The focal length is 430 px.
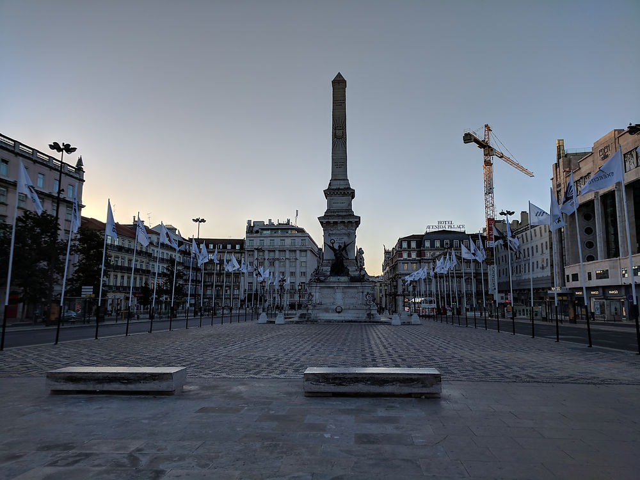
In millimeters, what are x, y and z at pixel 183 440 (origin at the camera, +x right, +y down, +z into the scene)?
(-1768, 2588, 5555)

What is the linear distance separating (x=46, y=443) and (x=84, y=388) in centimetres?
319

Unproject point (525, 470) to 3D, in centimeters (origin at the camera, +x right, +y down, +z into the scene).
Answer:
(219, 245, 457)

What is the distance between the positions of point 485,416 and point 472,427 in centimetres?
68

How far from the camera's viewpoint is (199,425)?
6.23 metres

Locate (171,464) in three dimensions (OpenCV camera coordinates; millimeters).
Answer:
(-1639, 2472, 4730)

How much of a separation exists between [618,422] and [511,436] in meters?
2.04

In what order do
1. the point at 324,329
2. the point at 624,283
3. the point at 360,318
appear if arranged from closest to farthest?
the point at 324,329, the point at 360,318, the point at 624,283

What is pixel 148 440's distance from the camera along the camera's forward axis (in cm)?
559

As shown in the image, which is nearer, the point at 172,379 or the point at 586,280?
the point at 172,379

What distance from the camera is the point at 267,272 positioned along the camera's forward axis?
62.3 m

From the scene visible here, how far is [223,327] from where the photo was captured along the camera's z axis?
3503cm

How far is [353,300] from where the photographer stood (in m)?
43.0

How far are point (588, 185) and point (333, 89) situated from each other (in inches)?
1488

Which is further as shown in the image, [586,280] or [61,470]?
[586,280]

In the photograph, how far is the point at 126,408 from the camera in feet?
24.1

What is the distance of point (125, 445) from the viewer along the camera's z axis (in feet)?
17.7

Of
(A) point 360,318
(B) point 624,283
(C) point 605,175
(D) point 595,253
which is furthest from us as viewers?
(D) point 595,253

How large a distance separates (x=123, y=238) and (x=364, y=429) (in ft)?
241

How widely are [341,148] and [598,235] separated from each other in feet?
115

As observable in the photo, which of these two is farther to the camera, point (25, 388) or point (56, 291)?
point (56, 291)

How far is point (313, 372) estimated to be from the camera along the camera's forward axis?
27.1ft

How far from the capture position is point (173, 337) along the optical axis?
2422 centimetres
